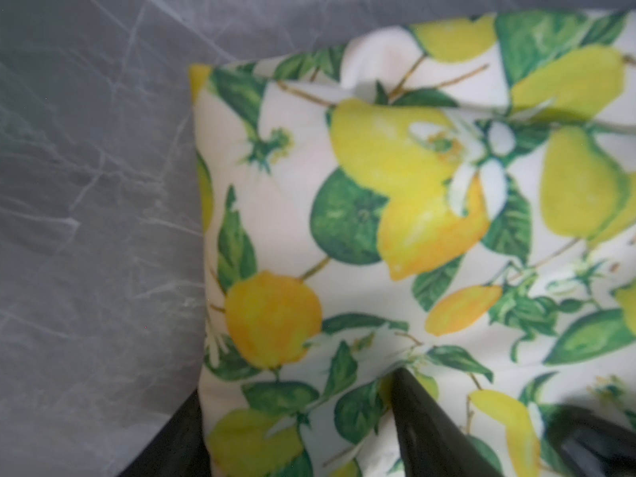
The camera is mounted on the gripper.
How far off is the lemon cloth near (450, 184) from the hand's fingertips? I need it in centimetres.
about 8 cm

